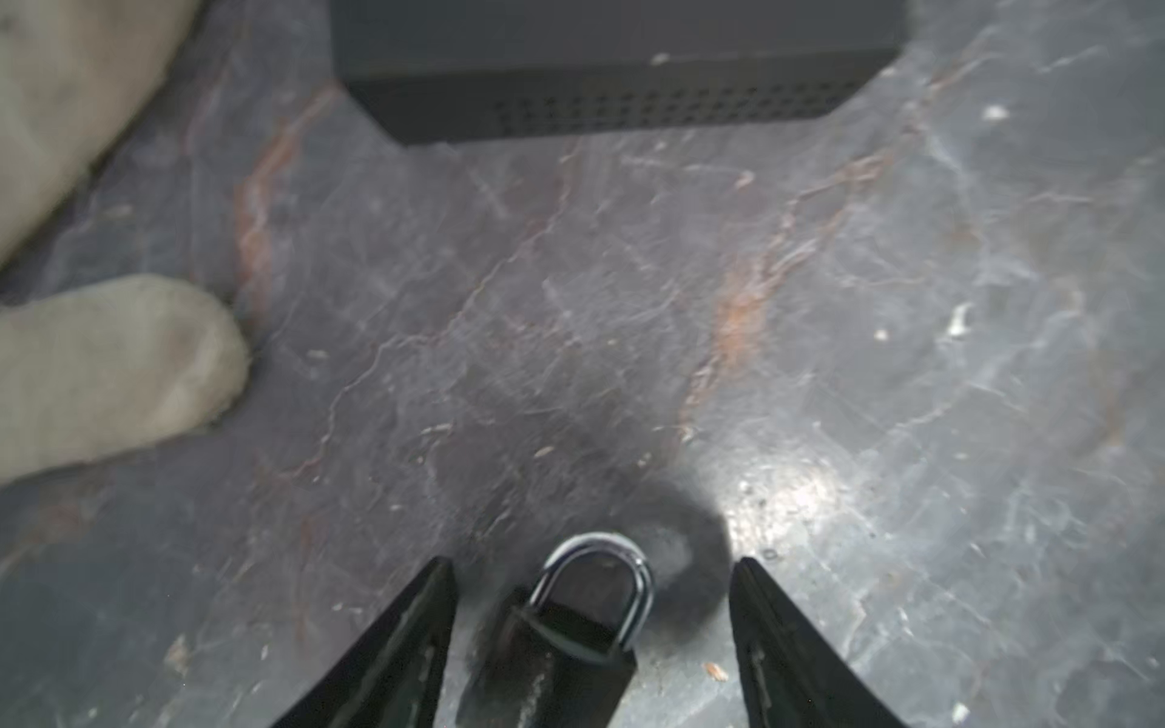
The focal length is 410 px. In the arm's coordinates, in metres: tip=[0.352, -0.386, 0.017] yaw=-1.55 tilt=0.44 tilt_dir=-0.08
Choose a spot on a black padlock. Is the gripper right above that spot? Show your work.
Black padlock: at (552, 678)
Spot straight below the gripper: (585, 573)
Gap right in the image: about -0.008 m
Gap up in the image: about -0.014 m
Image right, in the arm's axes = (cos(yaw), sin(yaw)) = (cos(-1.55), sin(-1.55)) = (0.021, -1.000)
Image up, in the arm's axes = (-sin(yaw), cos(yaw)) = (1.000, 0.021)
Move = gap right * image right + gap up * image up = -0.008 * (0.021, -1.000) + (-0.014) * (1.000, 0.021) = (-0.014, 0.008) m
Target = tip + move = (0.352, -0.386) + (-0.014, 0.008) = (0.338, -0.378) m
Length of the move = sqrt((-0.014)^2 + 0.008^2) = 0.016 m
Lined up (within 0.02 m)? 0.016 < 0.02, so yes
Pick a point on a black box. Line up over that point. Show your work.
Black box: at (455, 69)
Spot straight below the gripper: (585, 573)
Gap right in the image: about -0.023 m
Gap up in the image: about 0.096 m
Image right, in the arm's axes = (cos(yaw), sin(yaw)) = (cos(-1.55), sin(-1.55)) = (0.021, -1.000)
Image up, in the arm's axes = (-sin(yaw), cos(yaw)) = (1.000, 0.021)
Move = gap right * image right + gap up * image up = -0.023 * (0.021, -1.000) + 0.096 * (1.000, 0.021) = (0.096, 0.025) m
Target = tip + move = (0.352, -0.386) + (0.096, 0.025) = (0.448, -0.361) m
Length of the move = sqrt(0.096^2 + 0.025^2) = 0.099 m
Lined up to begin with (within 0.02 m)? 0.099 >= 0.02, so no
